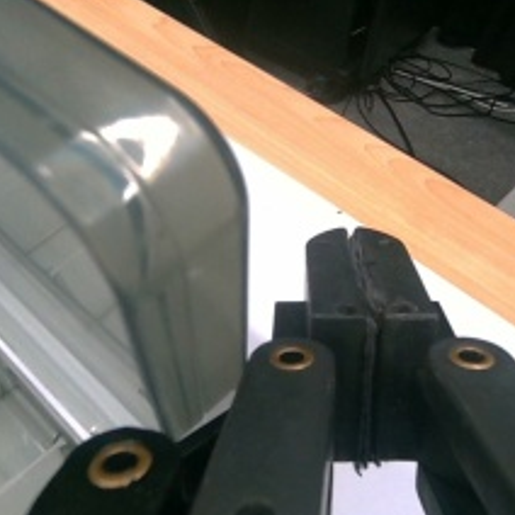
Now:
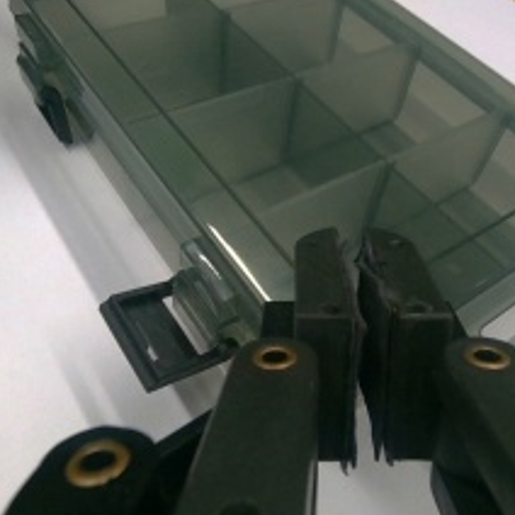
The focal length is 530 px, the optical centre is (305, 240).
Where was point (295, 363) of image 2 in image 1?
on the gripper
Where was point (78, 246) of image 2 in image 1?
out of view
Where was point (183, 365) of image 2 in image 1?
out of view
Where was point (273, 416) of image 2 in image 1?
on the gripper
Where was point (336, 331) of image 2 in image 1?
on the gripper
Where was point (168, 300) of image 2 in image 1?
out of view
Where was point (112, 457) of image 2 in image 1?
on the gripper
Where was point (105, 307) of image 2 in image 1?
out of view
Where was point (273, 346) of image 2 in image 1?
on the gripper
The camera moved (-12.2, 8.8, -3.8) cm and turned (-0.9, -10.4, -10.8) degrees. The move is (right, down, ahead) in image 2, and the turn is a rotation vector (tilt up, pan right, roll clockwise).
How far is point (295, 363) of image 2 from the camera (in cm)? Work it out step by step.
Match in image 1: it moves with the camera, so can't triangulate
Depth by eye ~ 6.9 cm
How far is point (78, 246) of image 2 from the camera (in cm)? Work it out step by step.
Match in image 1: out of view, so can't triangulate
Depth by eye ~ 17.5 cm
